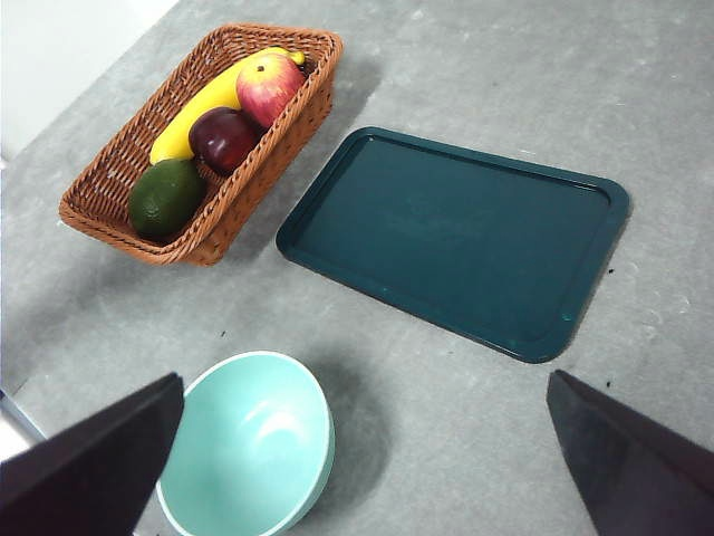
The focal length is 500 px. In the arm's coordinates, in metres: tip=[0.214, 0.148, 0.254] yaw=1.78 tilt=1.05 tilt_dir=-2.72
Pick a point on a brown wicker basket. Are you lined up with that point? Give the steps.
Brown wicker basket: pixel (240, 169)
Going straight down, the gripper lands: below the picture
Offset right in the picture ≈ -0.170 m
Offset up in the picture ≈ 0.284 m
Picture right, in the arm's axes = (cos(yaw), sin(yaw)) = (cos(1.78), sin(1.78)) = (-0.208, 0.978)
Picture up, in the arm's axes = (-sin(yaw), cos(yaw)) = (-0.978, -0.208)
Move = offset right × picture right + offset up × picture up = -0.170 × (-0.208, 0.978) + 0.284 × (-0.978, -0.208) = (-0.242, -0.225) m
Goal = tip + move = (0.214, 0.148) + (-0.242, -0.225) = (-0.028, -0.077) m
Length of the move = √((-0.242)² + (-0.225)²) = 0.330 m
Lined up (within 0.02 m)? 0.330 ≥ 0.02, so no
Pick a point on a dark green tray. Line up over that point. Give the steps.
Dark green tray: pixel (456, 240)
Going straight down, the gripper lands: below the picture
Offset right in the picture ≈ 0.003 m
Offset up in the picture ≈ 0.214 m
Picture right, in the arm's axes = (cos(yaw), sin(yaw)) = (cos(1.78), sin(1.78)) = (-0.208, 0.978)
Picture up, in the arm's axes = (-sin(yaw), cos(yaw)) = (-0.978, -0.208)
Move = offset right × picture right + offset up × picture up = 0.003 × (-0.208, 0.978) + 0.214 × (-0.978, -0.208) = (-0.210, -0.042) m
Goal = tip + move = (0.214, 0.148) + (-0.210, -0.042) = (0.004, 0.106) m
Length of the move = √((-0.210)² + (-0.042)²) = 0.214 m
Lined up already (within 0.02 m)? 0.214 ≥ 0.02, so no
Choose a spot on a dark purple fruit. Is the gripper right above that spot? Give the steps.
Dark purple fruit: pixel (224, 136)
Going straight down, the gripper lands: below the picture
Offset right in the picture ≈ -0.196 m
Offset up in the picture ≈ 0.338 m
Picture right, in the arm's axes = (cos(yaw), sin(yaw)) = (cos(1.78), sin(1.78)) = (-0.208, 0.978)
Picture up, in the arm's axes = (-sin(yaw), cos(yaw)) = (-0.978, -0.208)
Move = offset right × picture right + offset up × picture up = -0.196 × (-0.208, 0.978) + 0.338 × (-0.978, -0.208) = (-0.290, -0.262) m
Goal = tip + move = (0.214, 0.148) + (-0.290, -0.262) = (-0.076, -0.114) m
Length of the move = √((-0.290)² + (-0.262)²) = 0.391 m
Lined up (within 0.02 m)? 0.391 ≥ 0.02, so no
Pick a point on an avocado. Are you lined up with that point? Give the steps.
Avocado: pixel (166, 197)
Going straight down, the gripper lands: below the picture
Offset right in the picture ≈ -0.251 m
Offset up in the picture ≈ 0.281 m
Picture right, in the arm's axes = (cos(yaw), sin(yaw)) = (cos(1.78), sin(1.78)) = (-0.208, 0.978)
Picture up, in the arm's axes = (-sin(yaw), cos(yaw)) = (-0.978, -0.208)
Move = offset right × picture right + offset up × picture up = -0.251 × (-0.208, 0.978) + 0.281 × (-0.978, -0.208) = (-0.223, -0.304) m
Goal = tip + move = (0.214, 0.148) + (-0.223, -0.304) = (-0.009, -0.156) m
Length of the move = √((-0.223)² + (-0.304)²) = 0.377 m
Lined up (within 0.02 m)? 0.377 ≥ 0.02, so no
